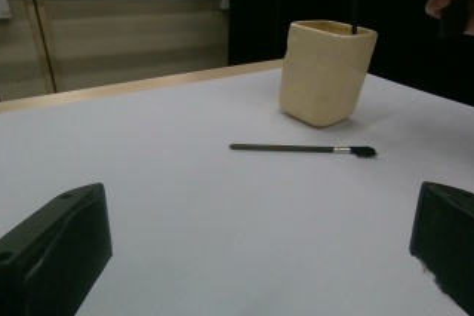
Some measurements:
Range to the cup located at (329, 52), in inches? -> 13.5 in
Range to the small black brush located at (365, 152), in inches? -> 13.7 in
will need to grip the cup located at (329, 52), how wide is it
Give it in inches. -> 3.8 in
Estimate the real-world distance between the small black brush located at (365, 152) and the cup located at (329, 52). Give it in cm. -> 11.4 cm
